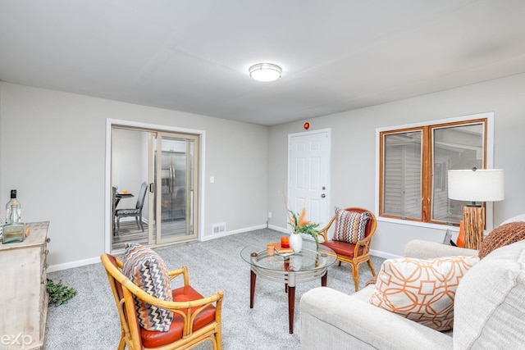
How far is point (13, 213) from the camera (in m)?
1.769
